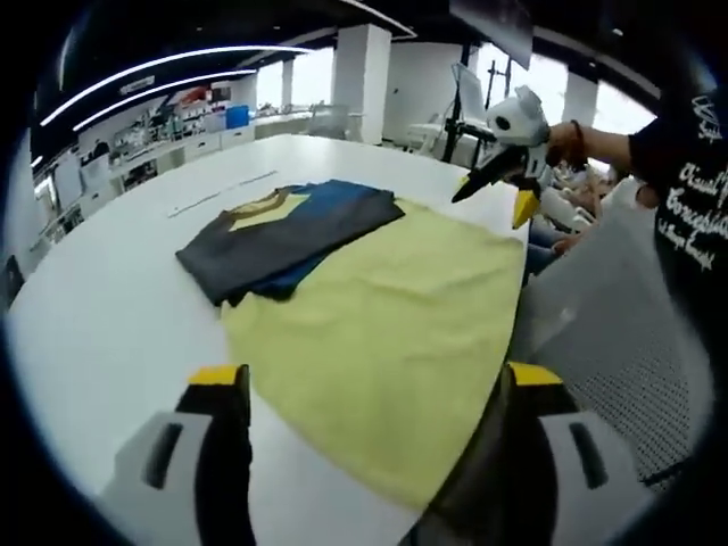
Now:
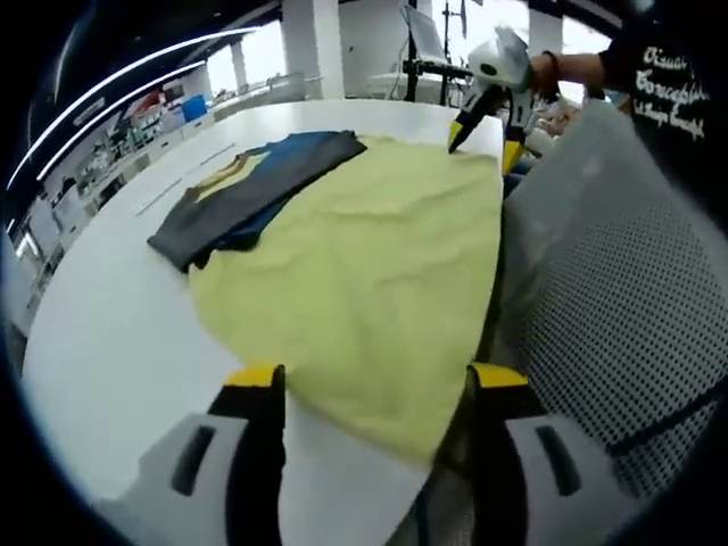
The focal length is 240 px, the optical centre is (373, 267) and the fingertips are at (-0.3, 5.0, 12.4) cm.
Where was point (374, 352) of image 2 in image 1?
[390, 421]
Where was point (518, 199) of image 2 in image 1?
[536, 288]
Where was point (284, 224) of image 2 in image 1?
[322, 281]
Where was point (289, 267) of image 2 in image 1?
[323, 329]
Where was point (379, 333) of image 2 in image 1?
[397, 406]
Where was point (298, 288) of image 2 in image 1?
[331, 351]
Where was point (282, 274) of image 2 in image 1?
[316, 334]
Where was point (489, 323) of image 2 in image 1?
[489, 404]
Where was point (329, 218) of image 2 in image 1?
[365, 286]
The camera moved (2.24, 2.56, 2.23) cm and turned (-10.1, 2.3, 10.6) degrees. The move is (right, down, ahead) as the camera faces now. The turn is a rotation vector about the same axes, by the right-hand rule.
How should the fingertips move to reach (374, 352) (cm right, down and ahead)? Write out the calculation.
In image 1: (390, 421)
Lens distortion: too large to triangulate
Depth: about 13.4 cm
Right of the camera: about 0.1 cm
Down from the camera: about 5.0 cm
Offset = (right, down, depth) - fingertips = (0.1, 5.0, 13.4) - (-0.3, 5.0, 12.4) = (0.4, 0.0, 1.0) cm
Is that point where the fingertips would close? maybe
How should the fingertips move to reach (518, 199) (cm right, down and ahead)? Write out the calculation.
In image 1: (536, 288)
Lens distortion: too large to triangulate
Depth: about 21.1 cm
Right of the camera: about 15.1 cm
Down from the camera: about -7.1 cm
Offset = (right, down, depth) - fingertips = (15.1, -7.1, 21.1) - (-0.3, 5.0, 12.4) = (15.4, -12.1, 8.7) cm
Is that point where the fingertips would close? no
